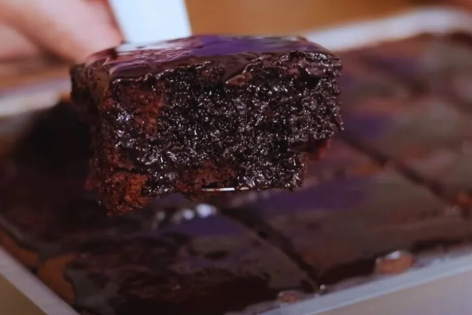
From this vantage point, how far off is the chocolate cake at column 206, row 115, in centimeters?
31.5 centimeters

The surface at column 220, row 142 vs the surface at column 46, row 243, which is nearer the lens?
The surface at column 220, row 142

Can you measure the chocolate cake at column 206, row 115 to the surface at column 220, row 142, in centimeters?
0.9 centimeters

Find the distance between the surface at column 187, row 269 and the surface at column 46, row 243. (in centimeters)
4.8 centimeters

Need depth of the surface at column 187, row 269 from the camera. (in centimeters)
35.2 centimeters

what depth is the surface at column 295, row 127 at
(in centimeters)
32.3 centimeters

